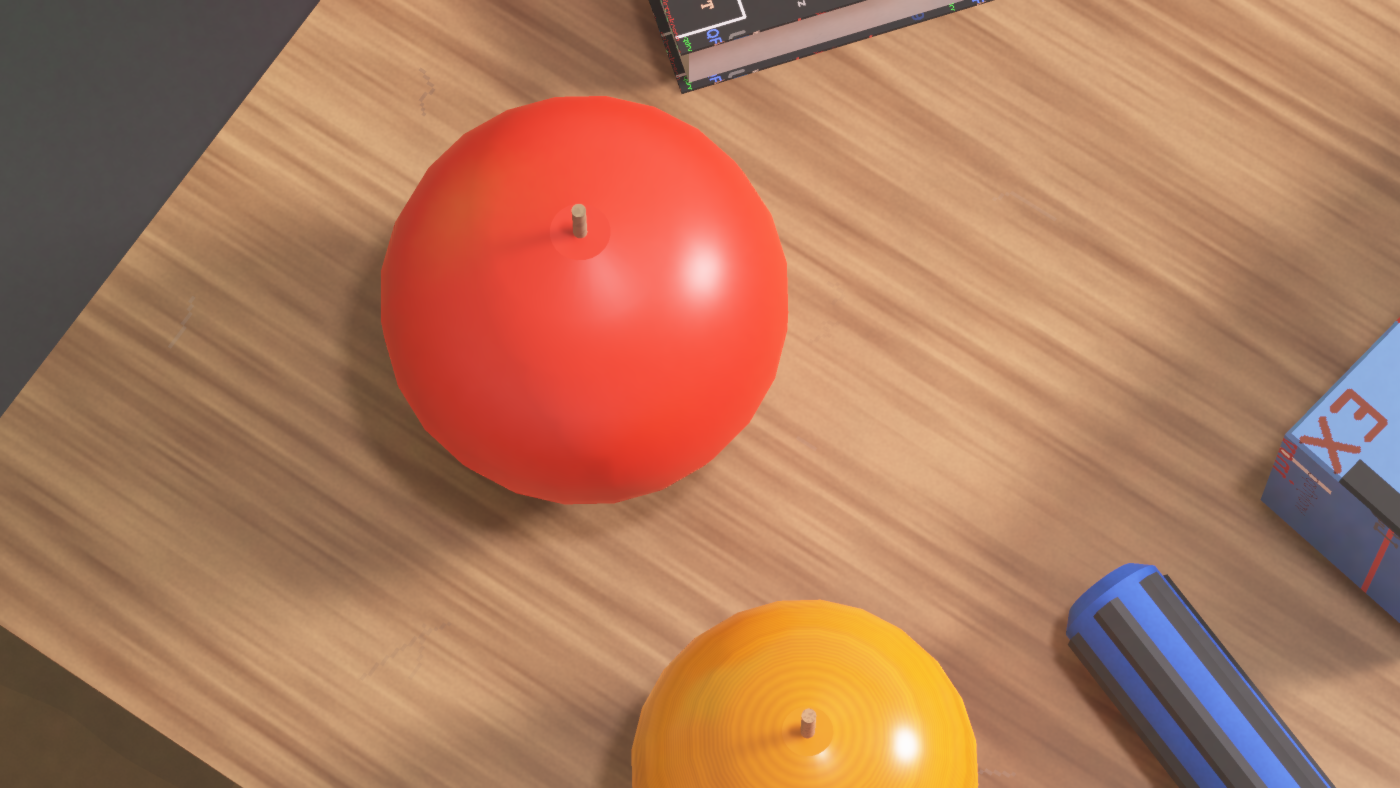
What's the length of the vector from the surface at [62, 691] to the surface at [796, 610]? ~82.3 cm
If I drew a straight line from the surface at [742, 243] to the surface at [61, 704], how long would it be? ~81.7 cm
Work out how far the surface at [693, 175] is from the camera's viewpoint. ~81.2 cm
Straight-line distance, the surface at [492, 393] to the surface at [693, 175]? ~5.3 cm
Depth reading at the surface at [796, 610]? ~80.2 cm
